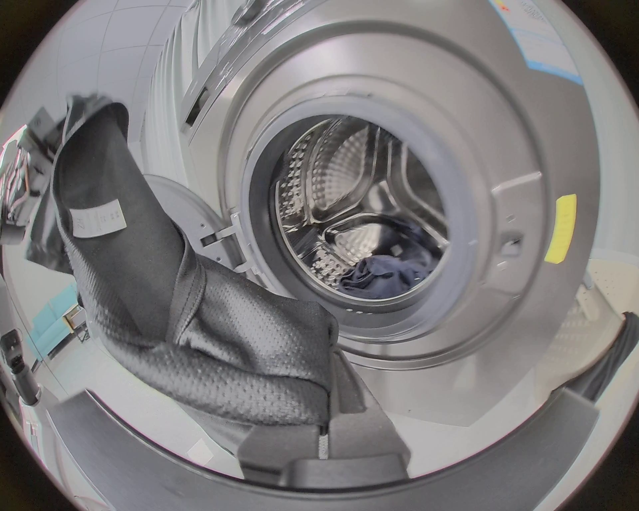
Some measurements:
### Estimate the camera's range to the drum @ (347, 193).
approximately 46.6 centimeters

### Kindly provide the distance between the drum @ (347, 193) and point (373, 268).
approximately 23.2 centimeters

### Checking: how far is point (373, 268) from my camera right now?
approximately 35.9 centimeters

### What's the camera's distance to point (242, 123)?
approximately 19.8 centimeters

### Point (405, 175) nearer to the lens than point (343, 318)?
nope

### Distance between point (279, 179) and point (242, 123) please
approximately 11.0 centimeters

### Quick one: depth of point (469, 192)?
approximately 10.3 centimeters

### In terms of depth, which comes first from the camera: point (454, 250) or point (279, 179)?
point (454, 250)

